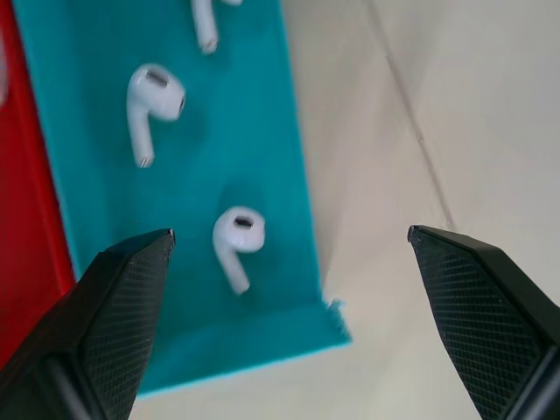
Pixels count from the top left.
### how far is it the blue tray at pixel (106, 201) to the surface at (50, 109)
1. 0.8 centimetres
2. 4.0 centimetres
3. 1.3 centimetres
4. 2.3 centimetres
2. 4.0 centimetres

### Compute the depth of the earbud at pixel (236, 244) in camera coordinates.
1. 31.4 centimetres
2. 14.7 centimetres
2. 14.7 centimetres

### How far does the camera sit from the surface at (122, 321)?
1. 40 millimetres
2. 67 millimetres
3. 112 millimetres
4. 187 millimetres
2. 67 millimetres

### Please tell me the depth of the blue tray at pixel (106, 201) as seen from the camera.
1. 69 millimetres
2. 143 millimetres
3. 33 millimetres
2. 143 millimetres

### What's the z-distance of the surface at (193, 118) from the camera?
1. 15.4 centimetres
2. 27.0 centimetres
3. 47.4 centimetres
1. 15.4 centimetres

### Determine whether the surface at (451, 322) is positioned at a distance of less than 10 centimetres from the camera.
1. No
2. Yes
2. Yes

